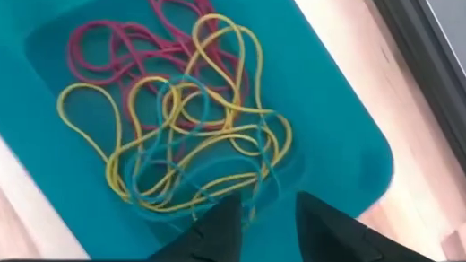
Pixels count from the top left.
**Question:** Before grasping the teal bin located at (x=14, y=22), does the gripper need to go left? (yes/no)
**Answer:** yes

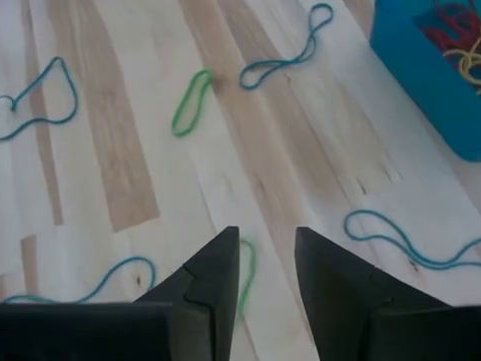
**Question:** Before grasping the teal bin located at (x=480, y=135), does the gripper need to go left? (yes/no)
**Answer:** no

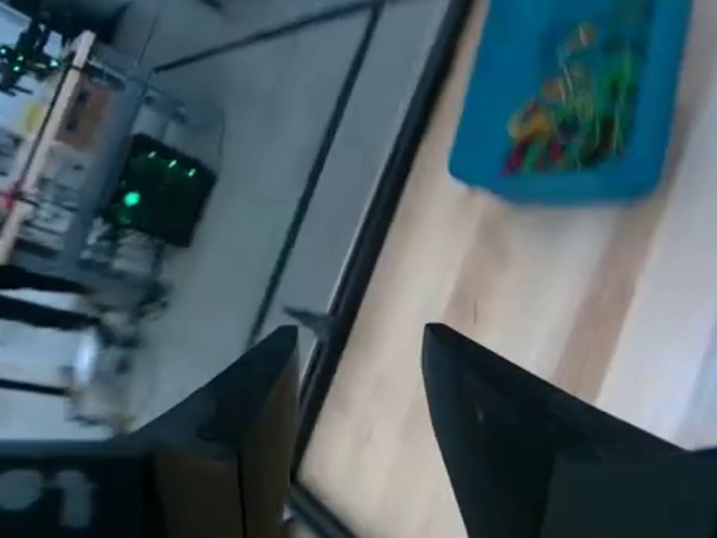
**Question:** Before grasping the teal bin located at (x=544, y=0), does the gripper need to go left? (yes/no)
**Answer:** no

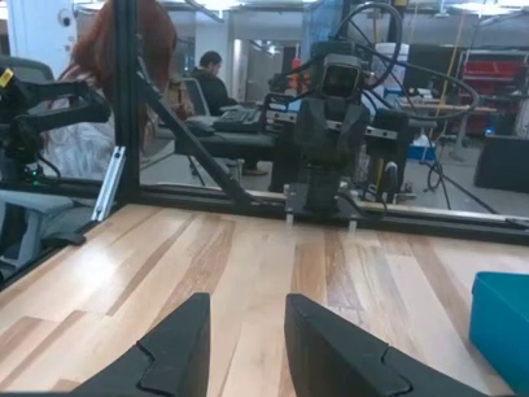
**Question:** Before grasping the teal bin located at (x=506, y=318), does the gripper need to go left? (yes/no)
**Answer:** no

